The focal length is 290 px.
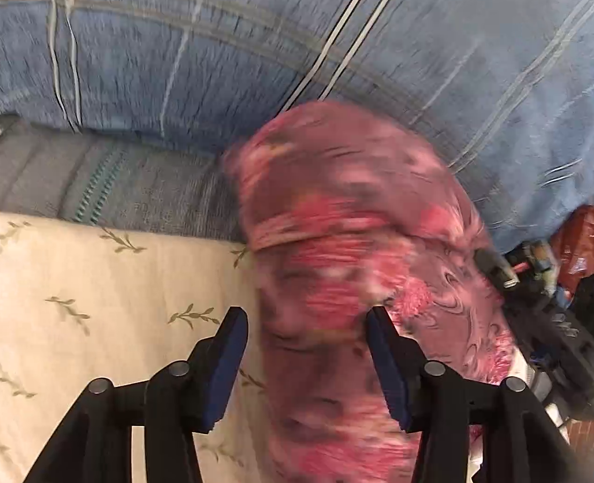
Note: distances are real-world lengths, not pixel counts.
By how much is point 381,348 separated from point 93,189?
0.529 feet

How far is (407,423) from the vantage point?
0.199 ft

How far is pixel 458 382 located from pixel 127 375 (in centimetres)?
14.1

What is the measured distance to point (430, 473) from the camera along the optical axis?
0.04 m

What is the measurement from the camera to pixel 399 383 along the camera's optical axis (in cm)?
7.2

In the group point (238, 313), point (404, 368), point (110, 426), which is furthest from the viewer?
point (238, 313)

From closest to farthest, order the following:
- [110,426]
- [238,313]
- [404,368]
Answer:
[110,426]
[404,368]
[238,313]

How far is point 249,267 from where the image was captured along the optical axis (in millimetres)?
166

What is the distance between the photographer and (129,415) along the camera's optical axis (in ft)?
0.20

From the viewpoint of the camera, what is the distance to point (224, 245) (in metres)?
0.16

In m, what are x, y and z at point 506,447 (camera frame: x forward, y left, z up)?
(0.041, -0.049, -0.050)

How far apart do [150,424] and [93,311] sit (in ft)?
0.30

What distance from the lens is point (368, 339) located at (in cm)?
11.0

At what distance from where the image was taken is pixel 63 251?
11.1 cm

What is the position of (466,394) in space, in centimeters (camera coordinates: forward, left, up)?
(5.7, -4.3, -4.0)

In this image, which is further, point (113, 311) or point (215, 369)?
point (113, 311)

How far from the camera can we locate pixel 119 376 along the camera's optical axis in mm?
111

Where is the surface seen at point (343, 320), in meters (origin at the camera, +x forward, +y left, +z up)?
(0.116, -0.019, -0.033)

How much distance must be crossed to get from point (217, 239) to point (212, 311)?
4.1 cm

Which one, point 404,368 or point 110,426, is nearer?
point 110,426

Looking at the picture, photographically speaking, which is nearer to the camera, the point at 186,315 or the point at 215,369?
the point at 215,369

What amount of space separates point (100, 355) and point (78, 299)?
0.097ft

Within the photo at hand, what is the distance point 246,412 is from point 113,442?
0.10 metres
